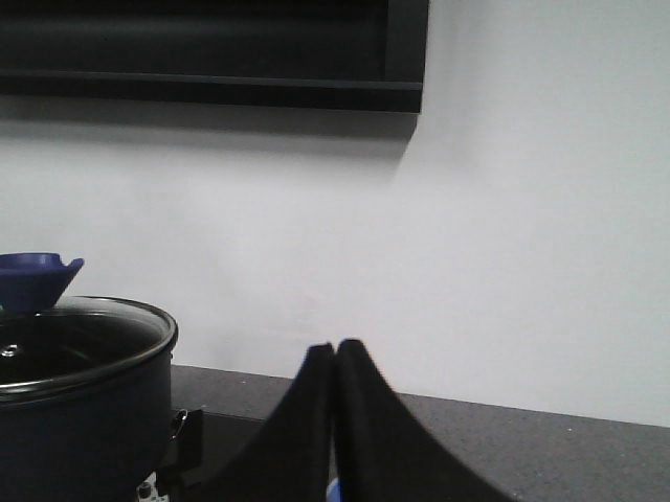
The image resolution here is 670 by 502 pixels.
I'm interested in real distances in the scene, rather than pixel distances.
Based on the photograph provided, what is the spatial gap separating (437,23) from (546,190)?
0.21 meters

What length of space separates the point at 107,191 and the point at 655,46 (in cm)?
60.6

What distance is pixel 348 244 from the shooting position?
58.3 cm

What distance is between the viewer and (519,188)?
0.55 meters

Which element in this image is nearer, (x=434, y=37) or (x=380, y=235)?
(x=434, y=37)

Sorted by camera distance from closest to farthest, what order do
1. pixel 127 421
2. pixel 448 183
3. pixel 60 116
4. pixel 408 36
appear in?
pixel 127 421
pixel 408 36
pixel 448 183
pixel 60 116

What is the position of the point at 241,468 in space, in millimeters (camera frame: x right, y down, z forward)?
(-13, 30, 67)

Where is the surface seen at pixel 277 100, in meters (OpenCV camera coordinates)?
(-0.060, -0.137, 0.503)

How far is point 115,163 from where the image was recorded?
0.60 metres

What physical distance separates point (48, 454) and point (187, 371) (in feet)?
1.15

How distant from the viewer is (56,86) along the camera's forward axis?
0.53m

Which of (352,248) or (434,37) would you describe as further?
(352,248)

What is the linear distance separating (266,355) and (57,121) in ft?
1.21

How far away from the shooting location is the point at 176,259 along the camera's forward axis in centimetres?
61.6

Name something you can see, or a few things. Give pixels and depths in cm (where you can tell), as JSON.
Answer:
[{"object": "pot", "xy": [74, 417], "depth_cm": 26.8}, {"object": "glass lid", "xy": [84, 336]}, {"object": "blue knob", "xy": [37, 277], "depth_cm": 29.8}]

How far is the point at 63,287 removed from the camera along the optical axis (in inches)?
12.51

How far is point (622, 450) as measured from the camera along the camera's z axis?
19.15 inches

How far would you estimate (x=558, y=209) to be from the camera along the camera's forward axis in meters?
0.54
